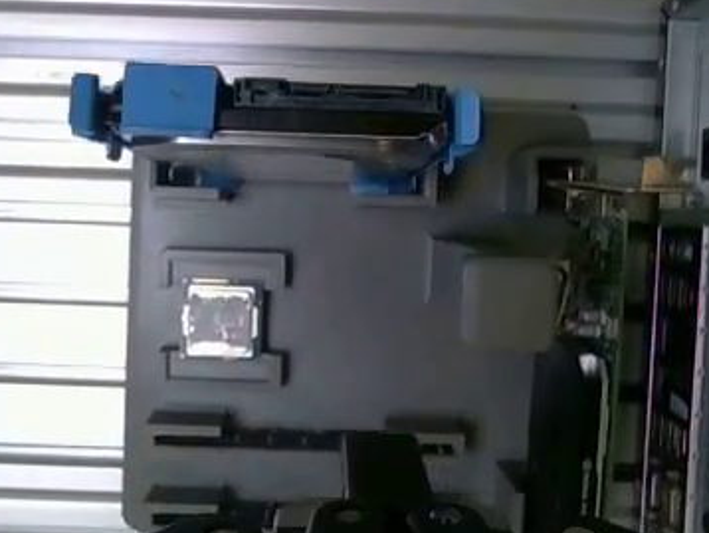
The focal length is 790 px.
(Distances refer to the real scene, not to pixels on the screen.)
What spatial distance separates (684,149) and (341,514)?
0.313m

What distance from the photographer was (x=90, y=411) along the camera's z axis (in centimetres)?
37.8

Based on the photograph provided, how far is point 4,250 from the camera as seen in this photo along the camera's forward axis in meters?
0.371

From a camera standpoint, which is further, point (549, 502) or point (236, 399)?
point (236, 399)

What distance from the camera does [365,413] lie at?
0.376 meters

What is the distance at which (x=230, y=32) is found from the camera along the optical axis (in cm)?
36.8

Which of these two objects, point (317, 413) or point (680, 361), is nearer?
point (680, 361)

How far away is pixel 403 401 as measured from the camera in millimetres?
377

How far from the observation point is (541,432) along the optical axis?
1.121ft

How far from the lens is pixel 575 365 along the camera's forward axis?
0.310 m

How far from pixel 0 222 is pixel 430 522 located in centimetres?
31.8

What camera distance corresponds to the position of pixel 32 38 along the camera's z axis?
0.365 meters

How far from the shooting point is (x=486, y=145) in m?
0.372

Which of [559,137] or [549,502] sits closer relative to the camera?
[549,502]

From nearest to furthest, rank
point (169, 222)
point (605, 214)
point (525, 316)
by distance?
point (525, 316)
point (605, 214)
point (169, 222)

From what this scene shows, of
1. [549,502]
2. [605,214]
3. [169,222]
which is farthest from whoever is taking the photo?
[169,222]

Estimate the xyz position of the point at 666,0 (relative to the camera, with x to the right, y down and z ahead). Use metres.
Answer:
(0.148, -0.126, 0.368)

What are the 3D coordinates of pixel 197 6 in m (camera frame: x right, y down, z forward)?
(-0.076, -0.125, 0.366)

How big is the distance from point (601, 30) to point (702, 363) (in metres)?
0.162

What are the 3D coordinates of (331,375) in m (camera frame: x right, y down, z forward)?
(-0.011, 0.051, 0.374)

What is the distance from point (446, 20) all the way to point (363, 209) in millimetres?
100

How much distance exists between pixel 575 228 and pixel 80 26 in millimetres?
249

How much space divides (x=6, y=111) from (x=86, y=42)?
0.051m
